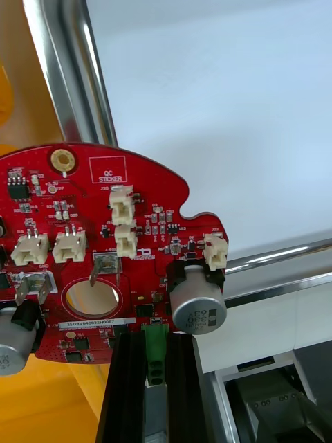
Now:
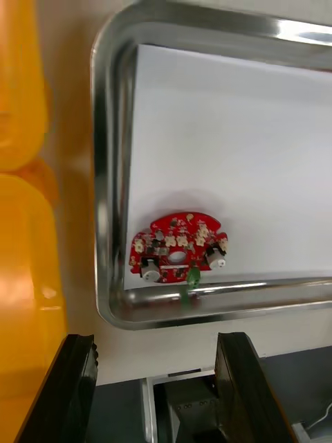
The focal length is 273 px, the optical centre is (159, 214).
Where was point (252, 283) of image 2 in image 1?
[300, 248]
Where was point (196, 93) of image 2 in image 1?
[165, 25]
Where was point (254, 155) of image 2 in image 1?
[261, 85]
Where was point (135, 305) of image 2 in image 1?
hidden
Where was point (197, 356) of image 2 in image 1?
[254, 344]
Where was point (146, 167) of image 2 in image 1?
[132, 131]
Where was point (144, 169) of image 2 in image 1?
[131, 133]
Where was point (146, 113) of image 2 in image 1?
[114, 66]
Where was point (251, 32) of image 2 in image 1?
out of view
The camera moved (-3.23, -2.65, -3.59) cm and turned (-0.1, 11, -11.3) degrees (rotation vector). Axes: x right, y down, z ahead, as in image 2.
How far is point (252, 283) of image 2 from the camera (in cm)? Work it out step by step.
In image 1: (300, 248)
Lens distortion: small
With the camera's turn undone = (300, 248) rotated by (0.1, -11, 11.3) degrees = (231, 265)
Shift in x = 231 − 252 = -21 px
Pixels from centre = 231 − 159 = 72 px
Depth = (focal length × move right − pixels from centre × move ahead) ÷ shift = (273 × (-3.23) − 72 × (-3.59)) ÷ (-21) = (-881.79 − (-258.48)) ÷ (-21) = -623.31 ÷ (-21) = 29.7 cm
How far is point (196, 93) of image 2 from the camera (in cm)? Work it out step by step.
In image 1: (165, 25)
Lens distortion: small
With the camera's turn undone = (165, 25) rotated by (0.1, -11, 11.3) degrees = (150, 24)
Shift in y = 24 − 93 = -69 px
Pixels from centre = 24 − 214 = -190 px
Depth = (focal length × move down − pixels from centre × move ahead) ÷ shift = (273 × (-2.65) − (-190) × (-3.59)) ÷ (-69) = (-723.45 − 682.1) ÷ (-69) = -1405.55 ÷ (-69) = 20.4 cm
